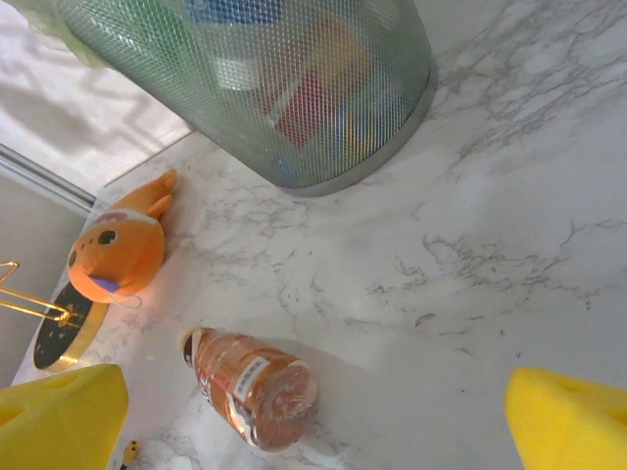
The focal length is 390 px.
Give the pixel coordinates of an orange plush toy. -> 118,250
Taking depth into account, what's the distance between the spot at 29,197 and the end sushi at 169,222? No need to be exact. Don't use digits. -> Not in view.
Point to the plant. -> No plant in view.
